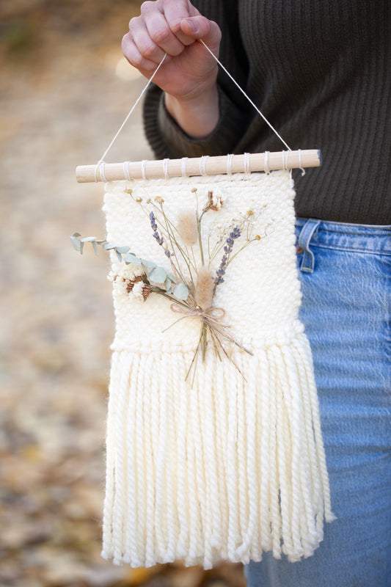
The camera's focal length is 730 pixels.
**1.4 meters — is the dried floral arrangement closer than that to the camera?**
yes

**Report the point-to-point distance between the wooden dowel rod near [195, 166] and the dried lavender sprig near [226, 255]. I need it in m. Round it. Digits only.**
0.09

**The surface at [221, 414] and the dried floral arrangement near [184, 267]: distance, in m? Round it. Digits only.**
0.15

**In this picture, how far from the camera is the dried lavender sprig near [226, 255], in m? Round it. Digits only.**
0.73

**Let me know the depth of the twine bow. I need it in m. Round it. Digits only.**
0.74

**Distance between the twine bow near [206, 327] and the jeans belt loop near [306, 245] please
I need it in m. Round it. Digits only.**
0.15

